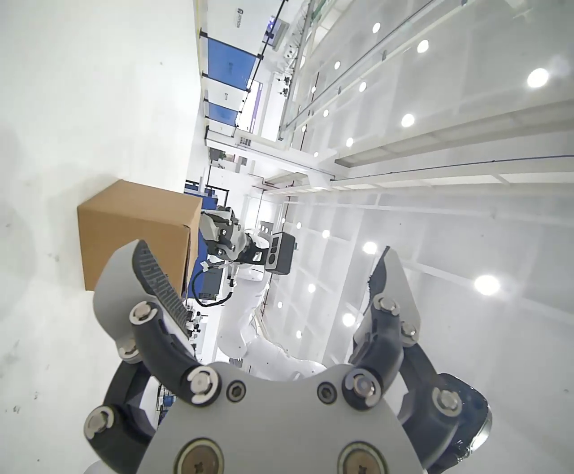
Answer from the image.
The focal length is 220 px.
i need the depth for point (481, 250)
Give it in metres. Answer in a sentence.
Point (481, 250) sits 5.599 metres from the camera.
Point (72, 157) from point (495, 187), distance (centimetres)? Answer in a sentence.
The 3D distance between point (72, 157) and point (495, 187) comes to 732.8 centimetres.
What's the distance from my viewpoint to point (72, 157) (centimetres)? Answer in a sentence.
From the lens, point (72, 157) is about 13.3 centimetres away.
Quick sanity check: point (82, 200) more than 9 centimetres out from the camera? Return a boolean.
true
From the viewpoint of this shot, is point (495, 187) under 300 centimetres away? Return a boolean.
false
